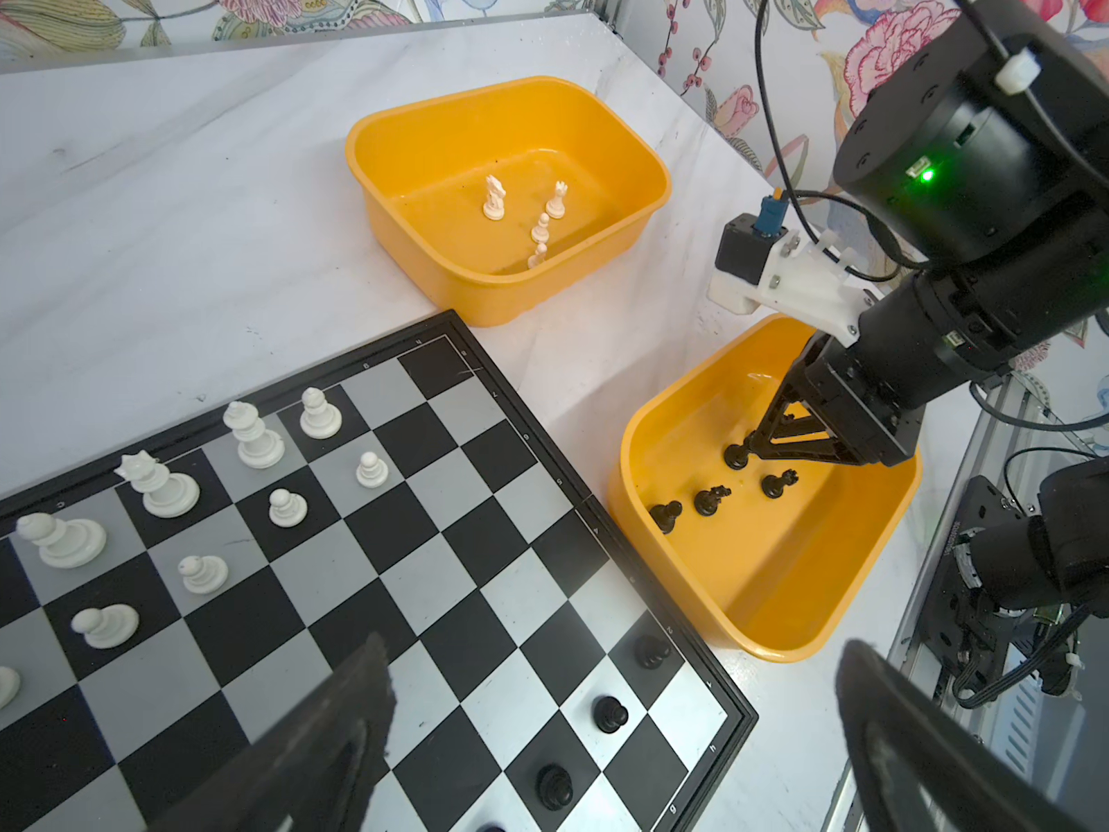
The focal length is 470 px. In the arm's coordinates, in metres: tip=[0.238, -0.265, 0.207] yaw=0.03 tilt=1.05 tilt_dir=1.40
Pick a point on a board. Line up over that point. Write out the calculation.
Board: at (477, 561)
Where the gripper would land: (497, 697)
Offset right in the picture ≈ -0.018 m
Offset up in the picture ≈ 0.062 m
Picture right, in the arm's axes = (cos(yaw), sin(yaw)) = (cos(0.03), sin(0.03)) = (1.000, 0.030)
Picture up, in the arm's axes = (-sin(yaw), cos(yaw)) = (-0.030, 1.000)
Move = offset right × picture right + offset up × picture up = -0.018 × (1.000, 0.030) + 0.062 × (-0.030, 1.000) = (-0.020, 0.061) m
Target = tip + move = (0.238, -0.265) + (-0.020, 0.061) = (0.218, -0.204) m
Distance to move = √((-0.020)² + 0.061²) = 0.064 m
Lined up before the move (within 0.02 m)? 0.064 ≥ 0.02, so no
